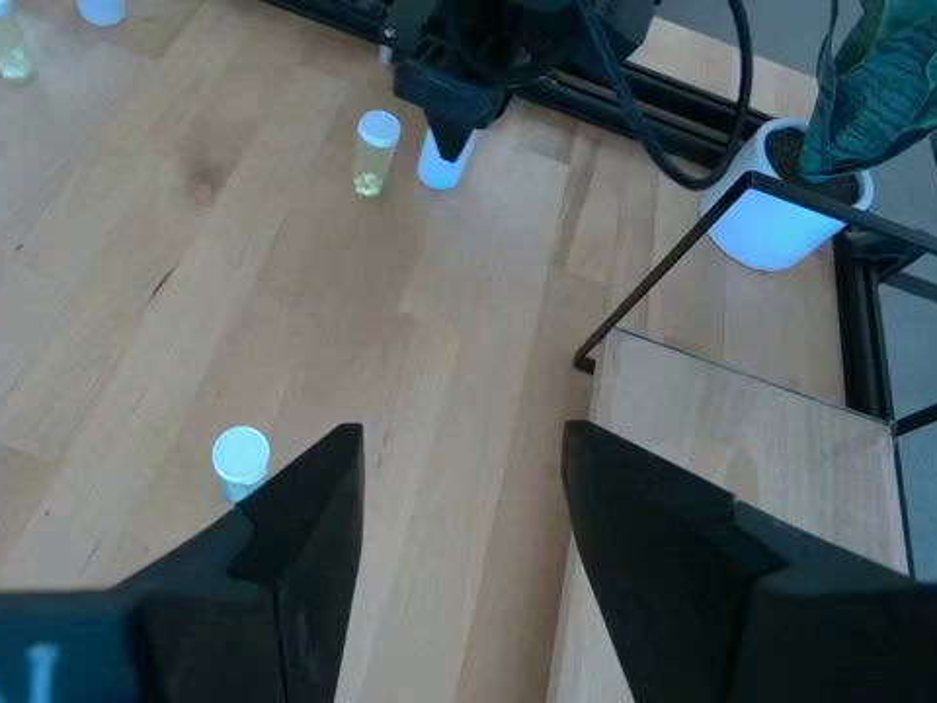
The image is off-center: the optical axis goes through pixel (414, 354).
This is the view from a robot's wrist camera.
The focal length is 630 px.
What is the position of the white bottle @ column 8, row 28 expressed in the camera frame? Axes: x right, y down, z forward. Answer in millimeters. (-270, -215, 417)
